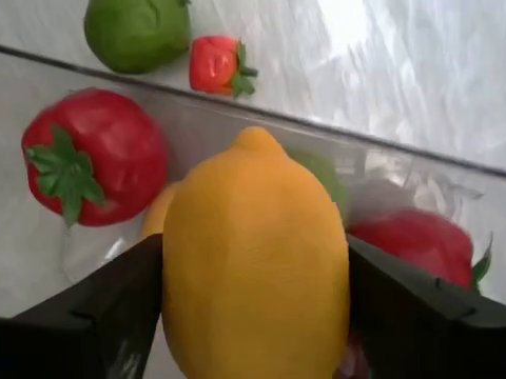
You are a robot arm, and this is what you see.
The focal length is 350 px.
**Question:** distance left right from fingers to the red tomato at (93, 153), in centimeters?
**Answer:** left 6.4 cm

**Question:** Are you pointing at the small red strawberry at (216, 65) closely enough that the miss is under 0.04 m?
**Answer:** no

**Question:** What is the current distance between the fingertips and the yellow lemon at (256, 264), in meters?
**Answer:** 0.029 m

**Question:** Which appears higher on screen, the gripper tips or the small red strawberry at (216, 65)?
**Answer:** the small red strawberry at (216, 65)

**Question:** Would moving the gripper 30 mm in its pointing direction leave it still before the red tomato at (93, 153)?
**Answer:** yes

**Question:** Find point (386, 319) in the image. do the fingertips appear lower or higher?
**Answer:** higher

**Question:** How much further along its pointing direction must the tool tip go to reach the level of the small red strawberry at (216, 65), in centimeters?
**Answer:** 7.9 cm

